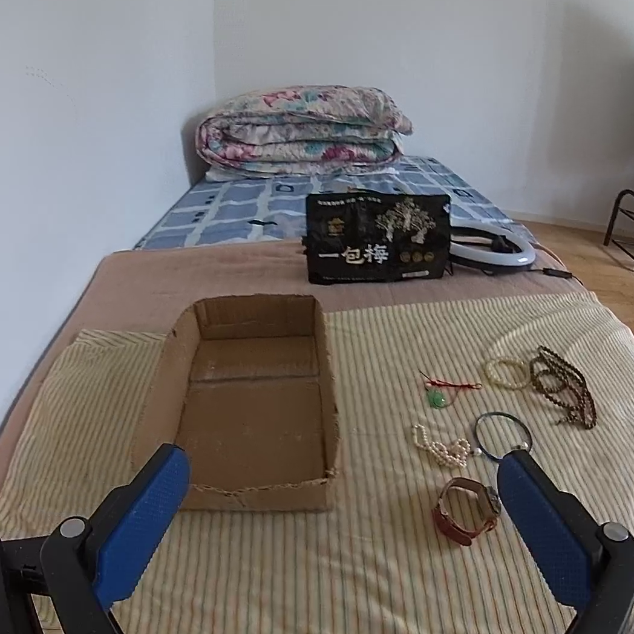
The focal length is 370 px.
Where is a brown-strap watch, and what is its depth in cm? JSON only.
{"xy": [466, 510], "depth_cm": 30.5}
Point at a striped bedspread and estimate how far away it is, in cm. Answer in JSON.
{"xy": [339, 580], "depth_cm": 25.8}
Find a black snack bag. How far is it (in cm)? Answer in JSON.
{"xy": [378, 238], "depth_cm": 57.6}
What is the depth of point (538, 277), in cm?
65.2
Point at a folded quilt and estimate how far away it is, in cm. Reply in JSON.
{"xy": [302, 132], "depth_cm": 112.2}
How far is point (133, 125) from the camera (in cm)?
69.6
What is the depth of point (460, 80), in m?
1.380
